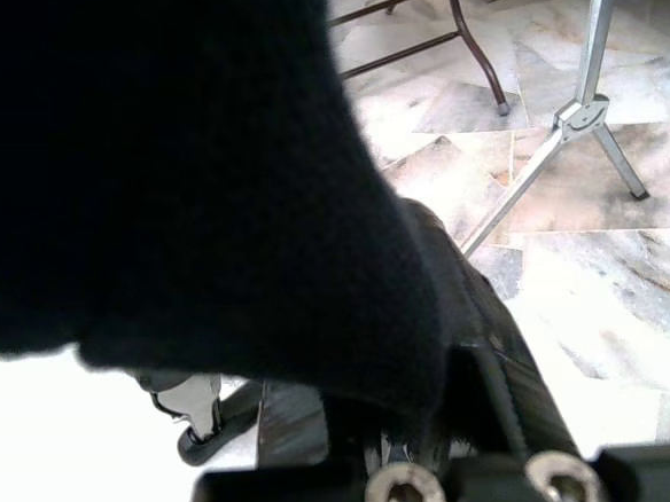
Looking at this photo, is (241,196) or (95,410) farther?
(95,410)

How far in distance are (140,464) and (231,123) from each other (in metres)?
0.92

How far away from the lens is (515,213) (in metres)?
1.00

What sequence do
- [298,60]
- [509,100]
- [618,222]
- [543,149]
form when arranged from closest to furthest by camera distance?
1. [298,60]
2. [543,149]
3. [618,222]
4. [509,100]

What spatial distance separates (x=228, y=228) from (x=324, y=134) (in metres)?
0.02

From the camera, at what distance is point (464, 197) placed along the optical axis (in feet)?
3.41

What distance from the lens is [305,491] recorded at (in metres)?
0.06

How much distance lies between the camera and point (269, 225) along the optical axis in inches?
2.73

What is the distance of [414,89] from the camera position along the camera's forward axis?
1279 millimetres

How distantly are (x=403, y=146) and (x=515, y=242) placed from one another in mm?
380

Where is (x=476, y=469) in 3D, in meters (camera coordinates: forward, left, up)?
(0.063, -0.019, -0.030)

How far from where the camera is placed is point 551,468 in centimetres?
6.3

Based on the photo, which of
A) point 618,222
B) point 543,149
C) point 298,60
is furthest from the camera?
point 618,222

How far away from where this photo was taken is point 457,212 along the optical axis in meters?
1.02

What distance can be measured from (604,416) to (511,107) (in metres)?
0.77

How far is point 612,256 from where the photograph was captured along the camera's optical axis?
2.970ft

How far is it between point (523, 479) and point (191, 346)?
50 millimetres

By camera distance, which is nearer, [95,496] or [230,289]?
[230,289]

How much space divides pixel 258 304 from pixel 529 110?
1.26m

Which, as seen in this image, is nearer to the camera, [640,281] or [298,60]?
[298,60]

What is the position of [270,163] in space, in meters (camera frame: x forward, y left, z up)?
(0.067, 0.009, 0.013)

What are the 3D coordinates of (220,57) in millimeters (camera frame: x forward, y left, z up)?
(59, 15, 25)

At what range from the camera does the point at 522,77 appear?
1.24 m
